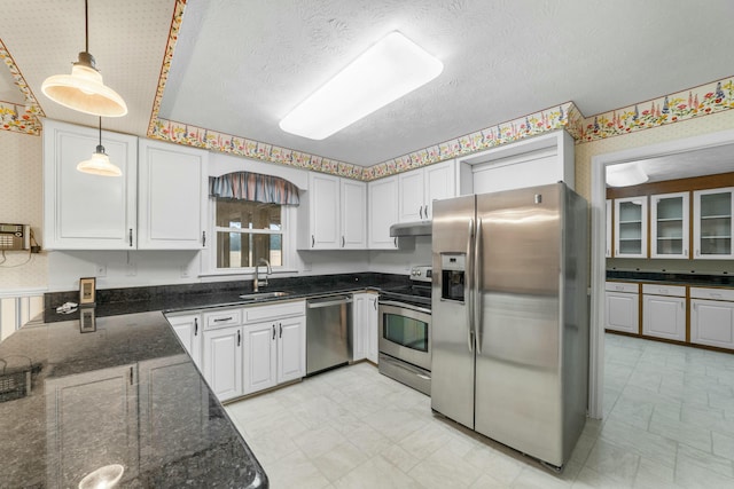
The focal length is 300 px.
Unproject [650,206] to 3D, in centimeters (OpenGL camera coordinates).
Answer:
(440, 59, -470)

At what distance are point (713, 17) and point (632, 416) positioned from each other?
274 centimetres

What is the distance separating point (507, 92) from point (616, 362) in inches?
140

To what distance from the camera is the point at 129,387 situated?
97cm

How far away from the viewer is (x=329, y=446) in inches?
83.6

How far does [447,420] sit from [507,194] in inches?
71.5

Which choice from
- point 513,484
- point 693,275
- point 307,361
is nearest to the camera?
point 513,484

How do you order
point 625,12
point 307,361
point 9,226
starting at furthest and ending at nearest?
1. point 307,361
2. point 9,226
3. point 625,12

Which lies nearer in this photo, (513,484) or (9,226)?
(513,484)

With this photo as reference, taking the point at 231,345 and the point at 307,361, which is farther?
the point at 307,361

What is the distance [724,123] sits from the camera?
78.7 inches

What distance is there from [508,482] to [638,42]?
2.57 m

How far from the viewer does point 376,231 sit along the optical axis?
12.9 ft

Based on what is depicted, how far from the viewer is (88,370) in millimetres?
1105

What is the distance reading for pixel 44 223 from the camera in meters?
2.08

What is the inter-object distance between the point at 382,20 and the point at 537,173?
2000mm

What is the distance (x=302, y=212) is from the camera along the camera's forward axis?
3707mm

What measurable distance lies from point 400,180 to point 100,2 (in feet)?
9.37

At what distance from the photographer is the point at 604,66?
1835 mm

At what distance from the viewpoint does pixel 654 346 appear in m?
4.23

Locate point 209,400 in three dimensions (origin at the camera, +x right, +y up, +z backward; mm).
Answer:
(-466, -461, -897)

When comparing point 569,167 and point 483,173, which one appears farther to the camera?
point 483,173

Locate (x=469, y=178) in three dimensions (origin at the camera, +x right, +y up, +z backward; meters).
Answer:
(1.07, 0.69, -3.16)
